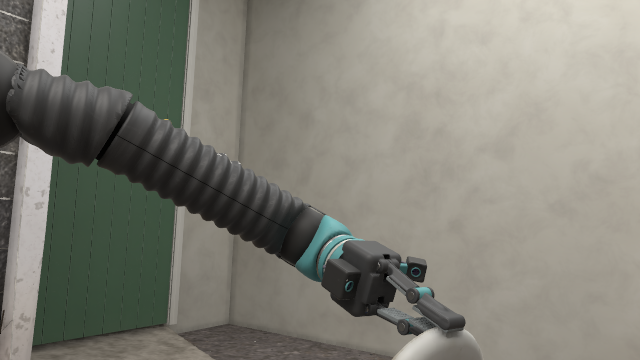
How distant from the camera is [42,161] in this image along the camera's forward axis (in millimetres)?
1445

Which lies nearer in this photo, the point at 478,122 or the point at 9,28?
the point at 9,28

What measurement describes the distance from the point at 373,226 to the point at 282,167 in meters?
0.763

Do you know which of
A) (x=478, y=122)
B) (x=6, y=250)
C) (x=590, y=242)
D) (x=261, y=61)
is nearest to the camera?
(x=6, y=250)

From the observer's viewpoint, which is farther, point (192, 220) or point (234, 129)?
point (234, 129)

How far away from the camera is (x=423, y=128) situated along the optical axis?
2.627m

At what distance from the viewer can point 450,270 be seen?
246.5 cm

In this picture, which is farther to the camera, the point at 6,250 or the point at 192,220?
the point at 192,220

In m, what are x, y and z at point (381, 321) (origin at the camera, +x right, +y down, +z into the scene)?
(0.335, 0.770, 2.648)

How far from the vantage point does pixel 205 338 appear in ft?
9.267

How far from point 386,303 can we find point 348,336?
235.5cm

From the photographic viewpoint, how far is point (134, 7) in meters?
2.591

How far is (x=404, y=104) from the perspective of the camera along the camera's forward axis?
106.53 inches

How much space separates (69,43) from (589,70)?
2.410 m

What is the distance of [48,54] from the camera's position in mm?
1465

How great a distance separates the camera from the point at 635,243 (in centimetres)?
204.0

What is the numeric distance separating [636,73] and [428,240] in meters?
1.200

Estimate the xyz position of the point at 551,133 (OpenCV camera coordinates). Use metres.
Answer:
(1.079, -0.217, 2.267)

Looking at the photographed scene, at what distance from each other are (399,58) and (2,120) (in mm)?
2510

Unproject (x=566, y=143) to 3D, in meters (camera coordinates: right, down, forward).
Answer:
(1.128, -0.167, 2.227)

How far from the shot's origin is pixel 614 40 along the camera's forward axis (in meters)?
2.161

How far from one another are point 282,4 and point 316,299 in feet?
6.415

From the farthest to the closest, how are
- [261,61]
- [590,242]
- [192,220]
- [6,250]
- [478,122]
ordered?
[261,61] → [192,220] → [478,122] → [590,242] → [6,250]
